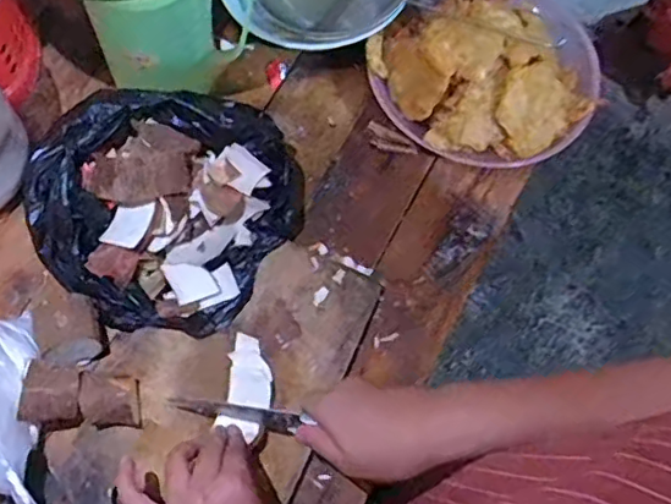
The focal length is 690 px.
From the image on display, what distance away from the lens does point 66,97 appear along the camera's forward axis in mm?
677

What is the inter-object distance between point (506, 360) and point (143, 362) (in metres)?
1.044

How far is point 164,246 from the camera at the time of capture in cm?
57.6

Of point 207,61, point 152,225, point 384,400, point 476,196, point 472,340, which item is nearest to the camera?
point 384,400

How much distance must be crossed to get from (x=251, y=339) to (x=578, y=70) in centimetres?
42.0

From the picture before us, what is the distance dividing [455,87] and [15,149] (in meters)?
0.415

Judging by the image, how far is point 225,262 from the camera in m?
0.606

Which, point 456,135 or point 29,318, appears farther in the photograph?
point 456,135

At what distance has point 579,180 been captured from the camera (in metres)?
1.674

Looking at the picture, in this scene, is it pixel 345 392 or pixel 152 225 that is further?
pixel 152 225

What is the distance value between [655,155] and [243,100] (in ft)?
4.349

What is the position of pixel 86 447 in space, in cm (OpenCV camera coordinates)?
(-20.6, 16.2, 55.2)

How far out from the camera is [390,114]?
2.199 ft

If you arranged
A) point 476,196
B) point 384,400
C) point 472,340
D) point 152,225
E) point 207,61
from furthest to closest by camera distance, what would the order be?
point 472,340, point 476,196, point 207,61, point 152,225, point 384,400

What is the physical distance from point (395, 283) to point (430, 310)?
0.040 meters

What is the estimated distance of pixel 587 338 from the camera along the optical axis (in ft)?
5.035

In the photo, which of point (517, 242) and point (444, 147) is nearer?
point (444, 147)

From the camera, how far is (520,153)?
669 millimetres

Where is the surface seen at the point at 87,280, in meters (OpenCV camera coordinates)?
(-0.208, 0.024, 0.560)

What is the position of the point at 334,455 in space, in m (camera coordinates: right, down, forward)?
(-0.002, 0.139, 0.477)

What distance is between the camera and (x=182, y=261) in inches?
23.31

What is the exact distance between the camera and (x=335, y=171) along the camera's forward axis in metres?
0.684

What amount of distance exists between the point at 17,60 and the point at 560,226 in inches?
50.09
